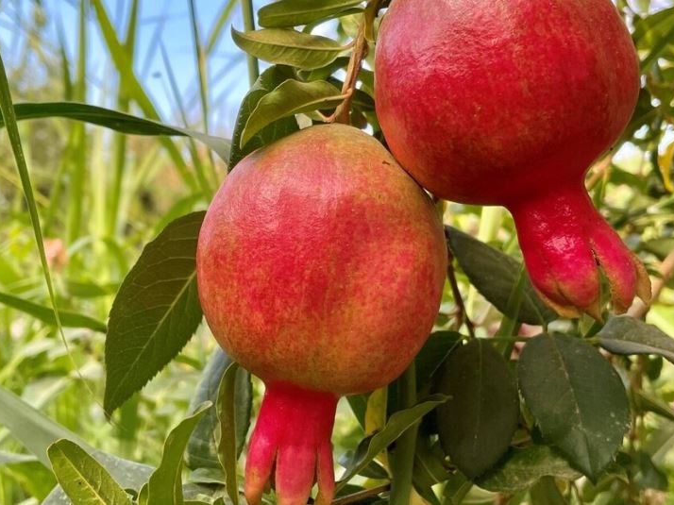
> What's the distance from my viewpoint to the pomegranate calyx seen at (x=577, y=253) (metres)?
0.322m
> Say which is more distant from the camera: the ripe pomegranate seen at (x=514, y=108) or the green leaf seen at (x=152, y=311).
the green leaf
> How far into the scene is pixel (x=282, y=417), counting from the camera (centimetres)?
33.7cm
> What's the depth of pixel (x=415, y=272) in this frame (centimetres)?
32.1cm
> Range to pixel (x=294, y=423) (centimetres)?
33.6cm
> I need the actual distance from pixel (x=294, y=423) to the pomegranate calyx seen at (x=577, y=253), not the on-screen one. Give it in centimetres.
9.3cm
